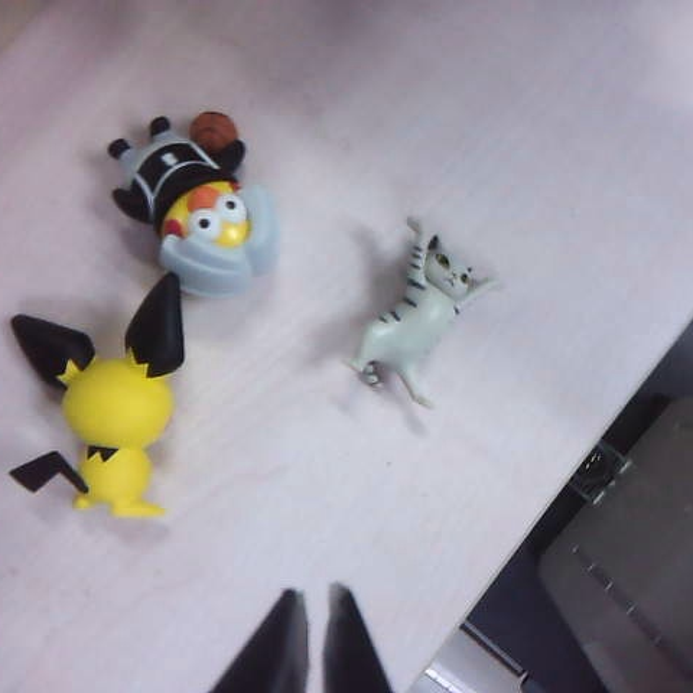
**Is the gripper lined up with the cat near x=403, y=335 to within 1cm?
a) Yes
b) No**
b

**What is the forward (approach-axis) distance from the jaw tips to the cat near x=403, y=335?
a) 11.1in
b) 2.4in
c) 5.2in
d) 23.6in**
c

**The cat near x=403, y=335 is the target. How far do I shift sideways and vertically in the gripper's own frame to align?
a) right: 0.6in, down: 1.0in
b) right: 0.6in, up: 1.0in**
a

